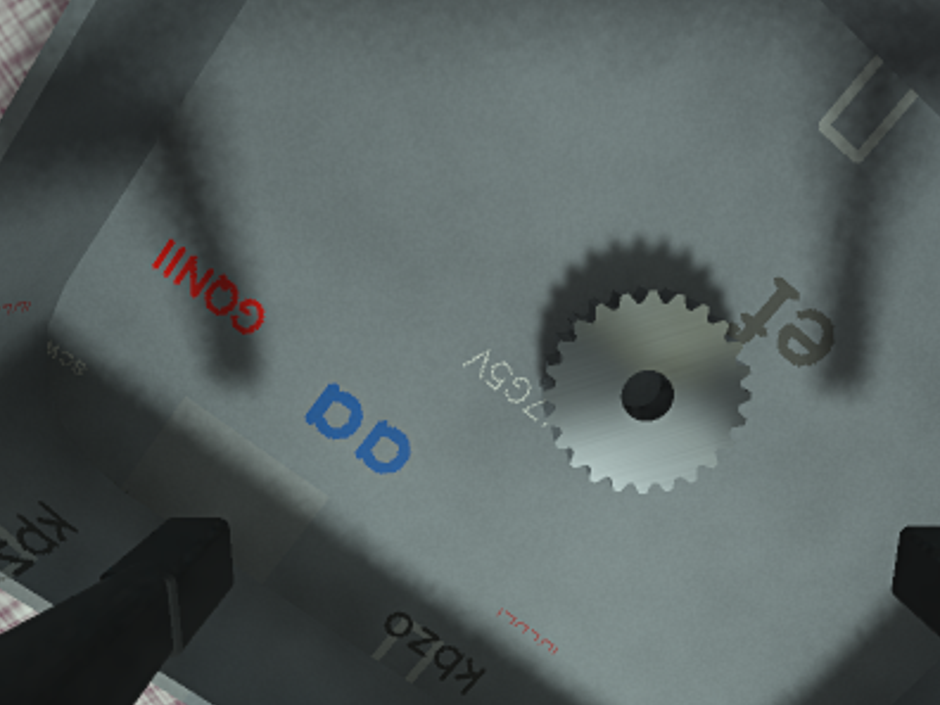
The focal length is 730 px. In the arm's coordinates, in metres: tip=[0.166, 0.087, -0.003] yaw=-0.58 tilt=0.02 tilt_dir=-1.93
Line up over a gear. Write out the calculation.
Gear: at (677, 407)
Where the gripper would land: (552, 487)
Gap right in the picture ≈ 0.021 m
Gap up in the picture ≈ 0.020 m
Picture right, in the arm's axes = (cos(yaw), sin(yaw)) = (cos(-0.58), sin(-0.58)) = (0.836, -0.548)
Picture up, in the arm's axes = (-sin(yaw), cos(yaw)) = (0.548, 0.836)
Move = gap right × picture right + gap up × picture up = 0.021 × (0.836, -0.548) + 0.020 × (0.548, 0.836) = (0.029, 0.005) m
New position = tip + move = (0.166, 0.087) + (0.029, 0.005) = (0.195, 0.092) m
Distance to move = √(0.029² + 0.005²) = 0.029 m
Lined up already (within 0.02 m)? 0.029 ≥ 0.02, so no
